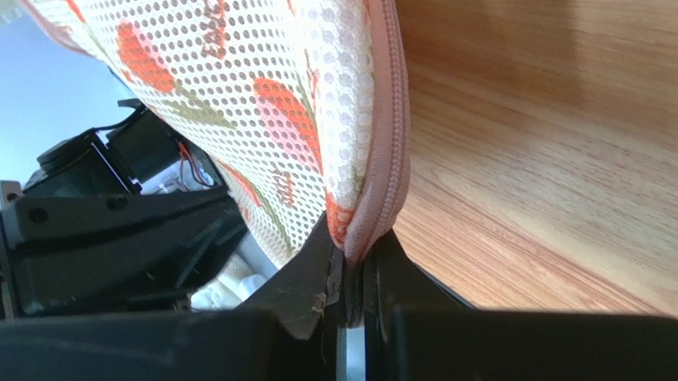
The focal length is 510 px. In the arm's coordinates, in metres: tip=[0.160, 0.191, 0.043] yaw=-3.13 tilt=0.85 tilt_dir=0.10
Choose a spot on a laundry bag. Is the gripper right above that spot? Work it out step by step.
Laundry bag: pixel (254, 59)
Going straight down, the gripper lands at: (439, 158)
Error right in the picture ≈ -0.046 m
Error up in the picture ≈ 0.033 m
Picture right, in the arm's axes = (cos(yaw), sin(yaw)) = (cos(-3.13), sin(-3.13)) = (-1.000, -0.012)
Picture up, in the arm's axes = (-sin(yaw), cos(yaw)) = (0.012, -1.000)
Move = error right * picture right + error up * picture up = -0.046 * (-1.000, -0.012) + 0.033 * (0.012, -1.000) = (0.046, -0.032) m
Goal = tip + move = (0.160, 0.191) + (0.046, -0.032) = (0.206, 0.159) m
Distance to move = sqrt(0.046^2 + (-0.032)^2) = 0.056 m
Lined up (within 0.02 m)? 0.056 >= 0.02, so no
